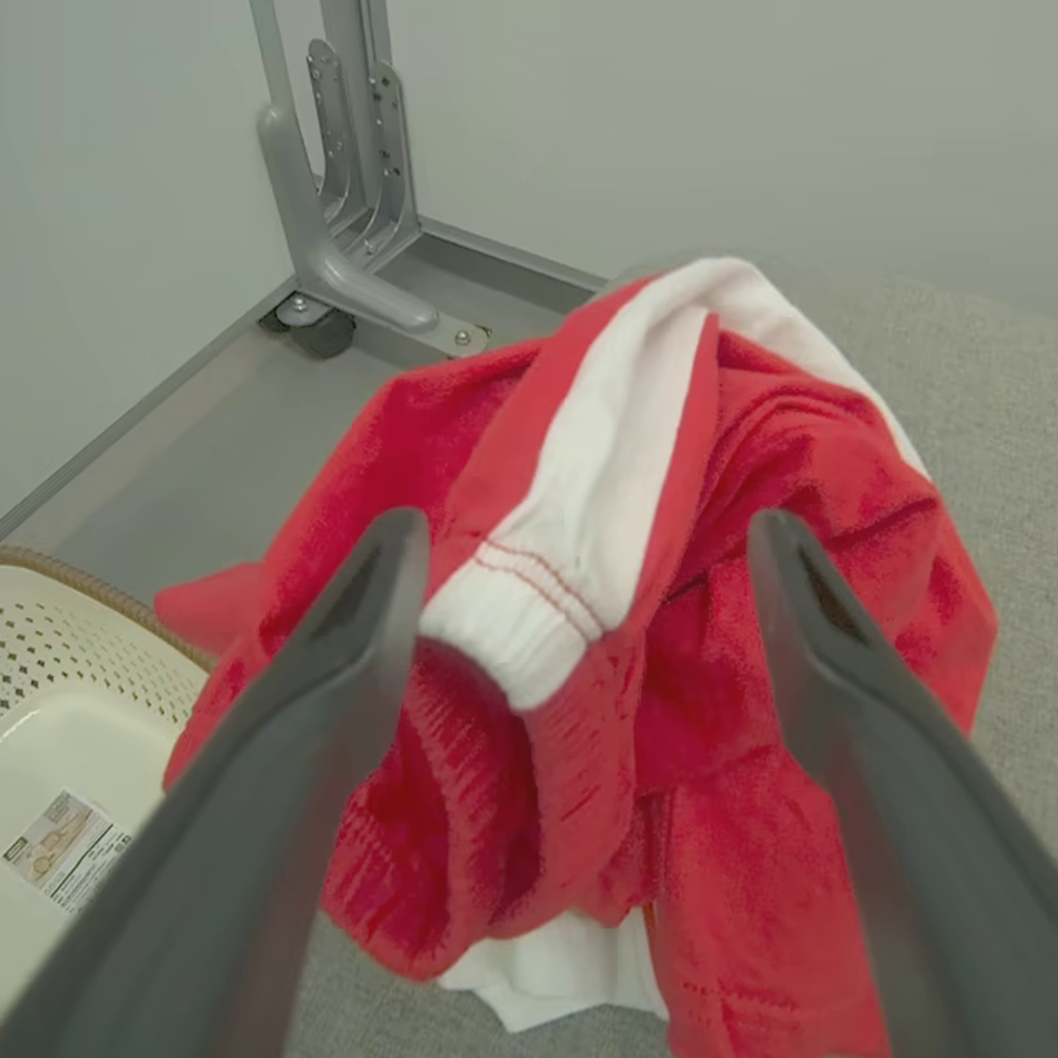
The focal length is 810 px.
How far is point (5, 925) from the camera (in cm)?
51.0
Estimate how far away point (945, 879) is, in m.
0.063
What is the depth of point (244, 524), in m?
0.720
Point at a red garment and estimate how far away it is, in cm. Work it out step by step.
Pixel: (590, 784)
Edges: (378, 959), (918, 461)
Span in pixels = sqrt((918 - 378)**2 + (959 - 461)**2) = 735 px
True span ~ 13.4 cm
Distance from the camera = focal length * true span / span in pixels = 810 * 13.4 / 735 = 14.8 cm
